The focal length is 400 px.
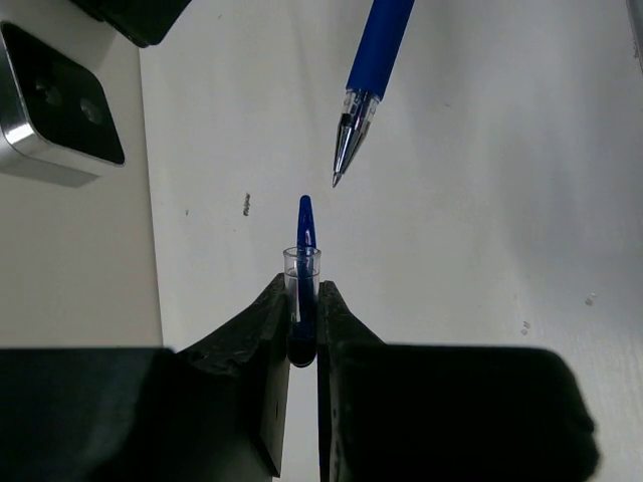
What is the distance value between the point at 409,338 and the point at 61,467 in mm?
306

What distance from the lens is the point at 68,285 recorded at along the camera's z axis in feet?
2.025

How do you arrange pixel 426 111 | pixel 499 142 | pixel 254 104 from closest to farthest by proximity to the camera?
pixel 499 142, pixel 426 111, pixel 254 104

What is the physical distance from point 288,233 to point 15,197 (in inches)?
18.17

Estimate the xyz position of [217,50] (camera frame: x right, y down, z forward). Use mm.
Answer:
(-141, -262, 530)

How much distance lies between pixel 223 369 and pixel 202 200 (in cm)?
53.4

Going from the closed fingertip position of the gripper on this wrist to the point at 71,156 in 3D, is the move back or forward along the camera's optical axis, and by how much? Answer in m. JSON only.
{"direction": "back", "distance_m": 0.023}

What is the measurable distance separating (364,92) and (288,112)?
33.6 centimetres

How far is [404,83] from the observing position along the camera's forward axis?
0.313 meters

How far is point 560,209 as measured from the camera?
234mm

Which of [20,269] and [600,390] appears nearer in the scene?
[600,390]

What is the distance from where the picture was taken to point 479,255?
0.271 m

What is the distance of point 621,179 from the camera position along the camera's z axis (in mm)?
212

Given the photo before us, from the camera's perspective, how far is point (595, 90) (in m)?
0.220

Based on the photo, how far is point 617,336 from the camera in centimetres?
21.5

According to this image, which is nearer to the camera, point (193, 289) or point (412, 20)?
point (412, 20)

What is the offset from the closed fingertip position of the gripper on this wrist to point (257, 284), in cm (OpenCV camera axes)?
(-7.0, 3.1, 32.0)

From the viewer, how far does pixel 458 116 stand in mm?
280

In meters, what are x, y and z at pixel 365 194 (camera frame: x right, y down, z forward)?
(0.038, -0.044, 0.345)

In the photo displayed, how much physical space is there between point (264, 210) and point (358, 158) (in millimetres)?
149

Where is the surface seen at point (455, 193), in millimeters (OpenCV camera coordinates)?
(96, -37, 283)

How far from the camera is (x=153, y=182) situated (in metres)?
0.709

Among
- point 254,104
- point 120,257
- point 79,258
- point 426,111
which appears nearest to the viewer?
point 426,111

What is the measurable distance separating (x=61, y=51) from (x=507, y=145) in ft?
0.800

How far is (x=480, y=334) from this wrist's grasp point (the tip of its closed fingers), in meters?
0.175

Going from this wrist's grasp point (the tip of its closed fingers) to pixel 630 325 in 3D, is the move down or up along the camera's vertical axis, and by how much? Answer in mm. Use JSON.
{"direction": "down", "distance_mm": 27}

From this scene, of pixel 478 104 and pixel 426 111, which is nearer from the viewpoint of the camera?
pixel 478 104
